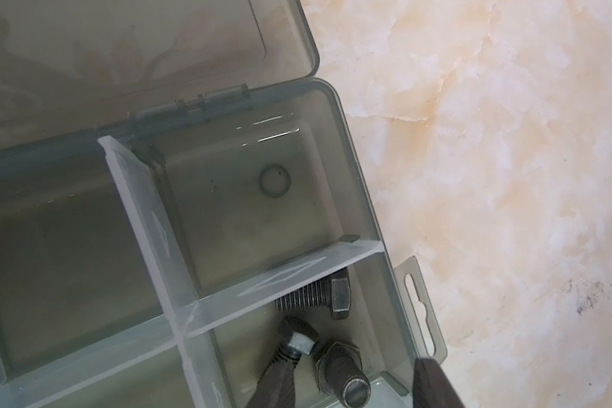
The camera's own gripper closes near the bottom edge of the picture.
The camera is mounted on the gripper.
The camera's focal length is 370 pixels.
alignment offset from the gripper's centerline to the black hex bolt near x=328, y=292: left: 1 cm / down: 3 cm
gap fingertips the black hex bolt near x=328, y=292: 7 cm
